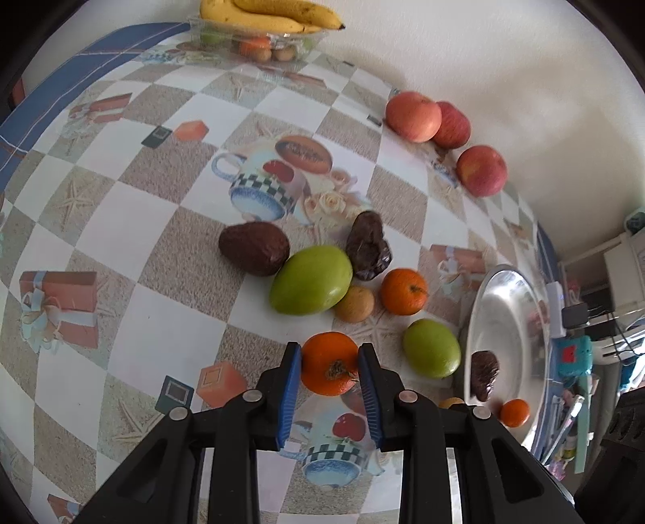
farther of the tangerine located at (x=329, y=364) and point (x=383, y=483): Point (x=383, y=483)
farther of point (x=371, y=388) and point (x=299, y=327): Point (x=299, y=327)
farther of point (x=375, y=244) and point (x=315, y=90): Point (x=315, y=90)
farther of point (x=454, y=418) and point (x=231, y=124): Point (x=231, y=124)
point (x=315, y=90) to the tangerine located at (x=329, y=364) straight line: 30.3 cm
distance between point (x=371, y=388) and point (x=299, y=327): 8.1 cm
